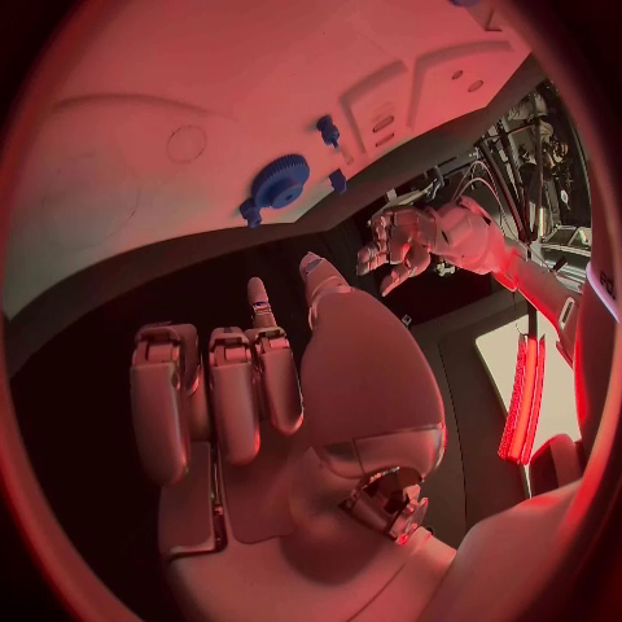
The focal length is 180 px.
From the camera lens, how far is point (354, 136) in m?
0.145

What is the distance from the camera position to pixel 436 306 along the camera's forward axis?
2540 mm

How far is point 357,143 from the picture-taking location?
0.159 metres

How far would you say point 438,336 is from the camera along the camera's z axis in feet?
7.233

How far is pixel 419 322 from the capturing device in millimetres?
2797

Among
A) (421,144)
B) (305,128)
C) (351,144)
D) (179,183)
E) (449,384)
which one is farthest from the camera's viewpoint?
(449,384)

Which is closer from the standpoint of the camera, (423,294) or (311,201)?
(311,201)

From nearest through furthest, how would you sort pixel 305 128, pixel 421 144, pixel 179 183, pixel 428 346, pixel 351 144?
pixel 179 183 < pixel 305 128 < pixel 351 144 < pixel 421 144 < pixel 428 346

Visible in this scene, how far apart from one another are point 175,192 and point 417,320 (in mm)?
3454

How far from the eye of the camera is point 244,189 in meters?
0.143

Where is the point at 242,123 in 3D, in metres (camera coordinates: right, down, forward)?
(-0.038, -0.089, 0.078)

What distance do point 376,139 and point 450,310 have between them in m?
3.281

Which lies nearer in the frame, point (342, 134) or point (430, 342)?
point (342, 134)

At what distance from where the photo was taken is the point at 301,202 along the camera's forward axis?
0.851 feet

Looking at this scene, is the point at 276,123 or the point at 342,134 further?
the point at 342,134

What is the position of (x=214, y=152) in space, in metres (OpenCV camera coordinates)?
(-0.058, -0.080, 0.084)

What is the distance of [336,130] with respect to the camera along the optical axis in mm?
108

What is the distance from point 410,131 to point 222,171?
23.0cm

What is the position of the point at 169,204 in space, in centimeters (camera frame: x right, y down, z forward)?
(-9.9, -6.2, 9.5)

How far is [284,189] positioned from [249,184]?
33 mm

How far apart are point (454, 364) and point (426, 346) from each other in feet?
1.942

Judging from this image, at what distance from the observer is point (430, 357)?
6.698 feet

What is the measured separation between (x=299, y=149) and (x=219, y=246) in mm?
182
